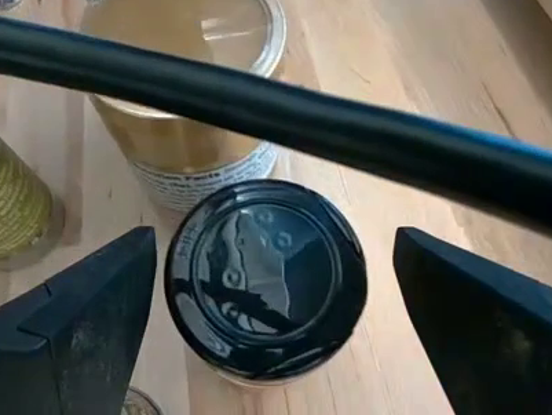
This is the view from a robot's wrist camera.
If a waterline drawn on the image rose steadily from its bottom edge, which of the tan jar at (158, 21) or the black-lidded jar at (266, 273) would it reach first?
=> the black-lidded jar
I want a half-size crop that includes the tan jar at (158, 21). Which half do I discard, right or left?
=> right
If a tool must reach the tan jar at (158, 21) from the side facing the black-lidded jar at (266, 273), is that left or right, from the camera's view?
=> right
